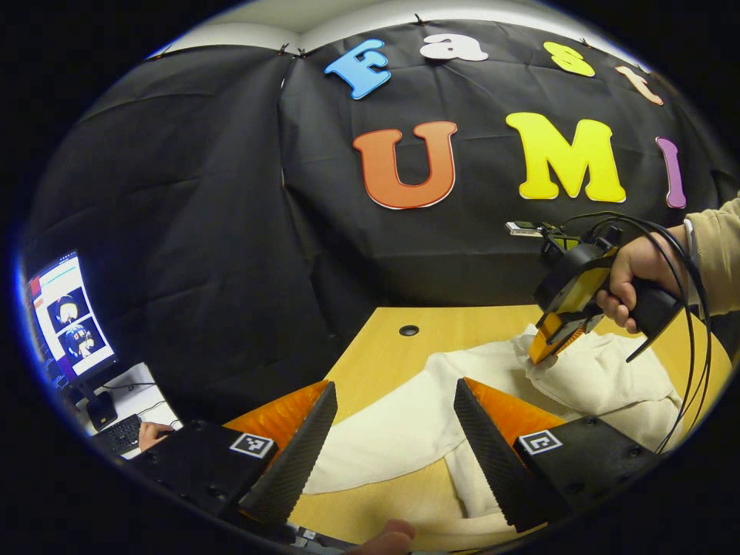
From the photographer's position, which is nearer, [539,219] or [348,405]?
[348,405]

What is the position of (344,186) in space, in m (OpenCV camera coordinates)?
(-0.081, -0.312, 0.698)

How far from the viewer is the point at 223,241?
65.1 centimetres

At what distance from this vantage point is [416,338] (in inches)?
23.05

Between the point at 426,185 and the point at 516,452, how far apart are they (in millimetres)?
677

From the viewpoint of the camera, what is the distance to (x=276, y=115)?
25.56 inches

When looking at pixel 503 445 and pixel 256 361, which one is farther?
pixel 256 361

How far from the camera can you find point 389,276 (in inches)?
29.53

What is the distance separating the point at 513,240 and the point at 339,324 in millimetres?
675

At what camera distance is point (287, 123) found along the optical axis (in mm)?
664

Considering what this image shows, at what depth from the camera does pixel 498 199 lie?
55.0 centimetres

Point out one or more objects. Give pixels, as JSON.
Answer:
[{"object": "monitor", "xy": [68, 312]}, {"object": "keyboard", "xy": [116, 435]}]

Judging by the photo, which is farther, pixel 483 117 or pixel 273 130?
pixel 273 130

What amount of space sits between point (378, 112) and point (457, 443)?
912 millimetres

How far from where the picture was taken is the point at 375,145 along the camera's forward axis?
636mm

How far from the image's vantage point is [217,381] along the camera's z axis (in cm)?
67.2

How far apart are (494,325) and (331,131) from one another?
32.18 inches

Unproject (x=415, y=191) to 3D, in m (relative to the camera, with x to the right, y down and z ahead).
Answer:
(0.119, -0.271, 0.637)
